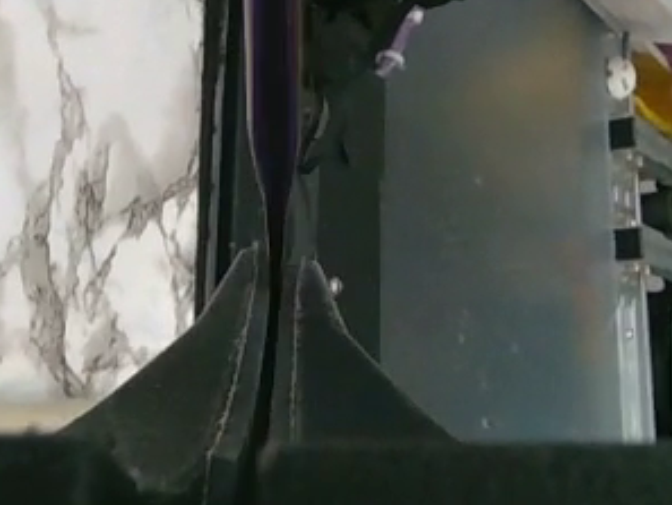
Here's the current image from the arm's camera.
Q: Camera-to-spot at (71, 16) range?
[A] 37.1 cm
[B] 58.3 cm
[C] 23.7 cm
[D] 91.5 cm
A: [A] 37.1 cm
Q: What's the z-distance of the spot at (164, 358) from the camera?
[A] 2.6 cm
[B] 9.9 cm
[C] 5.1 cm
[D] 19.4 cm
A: [B] 9.9 cm
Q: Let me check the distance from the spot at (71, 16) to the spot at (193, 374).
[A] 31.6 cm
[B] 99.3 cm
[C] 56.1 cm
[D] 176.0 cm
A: [A] 31.6 cm
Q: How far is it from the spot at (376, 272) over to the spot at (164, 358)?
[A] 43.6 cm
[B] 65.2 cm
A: [A] 43.6 cm
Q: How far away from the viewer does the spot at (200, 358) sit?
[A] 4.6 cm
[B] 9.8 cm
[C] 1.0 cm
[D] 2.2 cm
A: [B] 9.8 cm
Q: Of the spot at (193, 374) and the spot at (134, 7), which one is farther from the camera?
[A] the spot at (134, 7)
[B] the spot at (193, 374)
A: [A] the spot at (134, 7)
